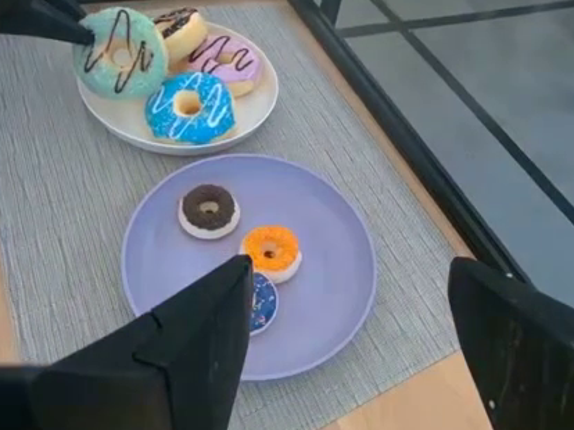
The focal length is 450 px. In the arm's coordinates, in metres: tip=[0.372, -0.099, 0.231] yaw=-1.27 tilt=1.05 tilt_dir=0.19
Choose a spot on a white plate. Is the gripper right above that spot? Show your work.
White plate: at (119, 114)
Spot straight below the gripper: below the picture
Gap right in the picture ≈ -0.152 m
Gap up in the picture ≈ 0.282 m
Picture right, in the arm's axes = (cos(yaw), sin(yaw)) = (cos(-1.27), sin(-1.27)) = (0.296, -0.955)
Picture up, in the arm's axes = (-sin(yaw), cos(yaw)) = (0.955, 0.296)
Move = gap right × picture right + gap up × picture up = -0.152 × (0.296, -0.955) + 0.282 × (0.955, 0.296) = (0.224, 0.229) m
Goal = tip + move = (0.372, -0.099) + (0.224, 0.229) = (0.596, 0.130) m
Length of the move = √(0.224² + 0.229²) = 0.320 m
Lined up (within 0.02 m)? 0.320 ≥ 0.02, so no
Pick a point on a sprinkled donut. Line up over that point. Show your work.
Sprinkled donut: at (223, 57)
Spot straight below the gripper: below the picture
Gap right in the picture ≈ -0.067 m
Gap up in the picture ≈ 0.368 m
Picture right, in the arm's axes = (cos(yaw), sin(yaw)) = (cos(-1.27), sin(-1.27)) = (0.296, -0.955)
Picture up, in the arm's axes = (-sin(yaw), cos(yaw)) = (0.955, 0.296)
Move = gap right × picture right + gap up × picture up = -0.067 × (0.296, -0.955) + 0.368 × (0.955, 0.296) = (0.332, 0.173) m
Goal = tip + move = (0.372, -0.099) + (0.332, 0.173) = (0.704, 0.074) m
Length of the move = √(0.332² + 0.173²) = 0.374 m
Lined up before the move (within 0.02 m)? 0.374 ≥ 0.02, so no
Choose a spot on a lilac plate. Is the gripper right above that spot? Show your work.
Lilac plate: at (286, 197)
Spot straight below the gripper: below the picture
Gap right in the picture ≈ 0.010 m
Gap up in the picture ≈ 0.217 m
Picture right, in the arm's axes = (cos(yaw), sin(yaw)) = (cos(-1.27), sin(-1.27)) = (0.296, -0.955)
Picture up, in the arm's axes = (-sin(yaw), cos(yaw)) = (0.955, 0.296)
Move = gap right × picture right + gap up × picture up = 0.010 × (0.296, -0.955) + 0.217 × (0.955, 0.296) = (0.210, 0.055) m
Goal = tip + move = (0.372, -0.099) + (0.210, 0.055) = (0.582, -0.044) m
Length of the move = √(0.210² + 0.055²) = 0.217 m
Lined up (within 0.02 m)? 0.217 ≥ 0.02, so no
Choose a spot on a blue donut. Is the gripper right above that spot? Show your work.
Blue donut: at (190, 115)
Spot straight below the gripper: below the picture
Gap right in the picture ≈ -0.085 m
Gap up in the picture ≈ 0.272 m
Picture right, in the arm's axes = (cos(yaw), sin(yaw)) = (cos(-1.27), sin(-1.27)) = (0.296, -0.955)
Picture up, in the arm's axes = (-sin(yaw), cos(yaw)) = (0.955, 0.296)
Move = gap right × picture right + gap up × picture up = -0.085 × (0.296, -0.955) + 0.272 × (0.955, 0.296) = (0.235, 0.162) m
Goal = tip + move = (0.372, -0.099) + (0.235, 0.162) = (0.607, 0.063) m
Length of the move = √(0.235² + 0.162²) = 0.285 m
Lined up (within 0.02 m)? 0.285 ≥ 0.02, so no
